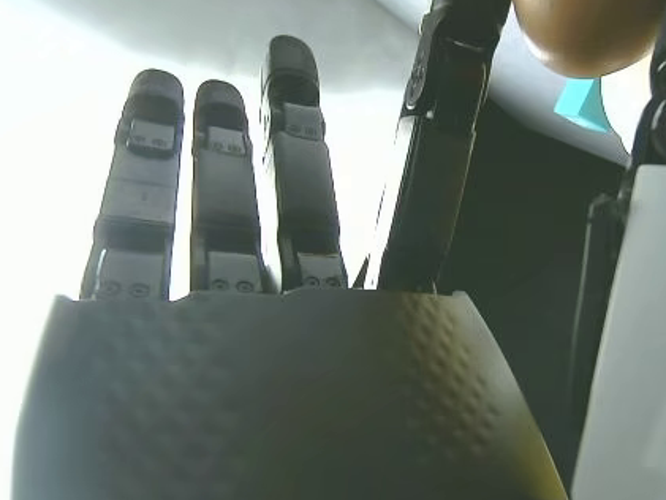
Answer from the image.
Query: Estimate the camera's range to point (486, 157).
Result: 60.6 centimetres
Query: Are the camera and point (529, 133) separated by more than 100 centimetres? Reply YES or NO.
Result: NO
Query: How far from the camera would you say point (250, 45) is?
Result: 33.6 centimetres
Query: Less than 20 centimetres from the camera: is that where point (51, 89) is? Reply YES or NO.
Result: NO
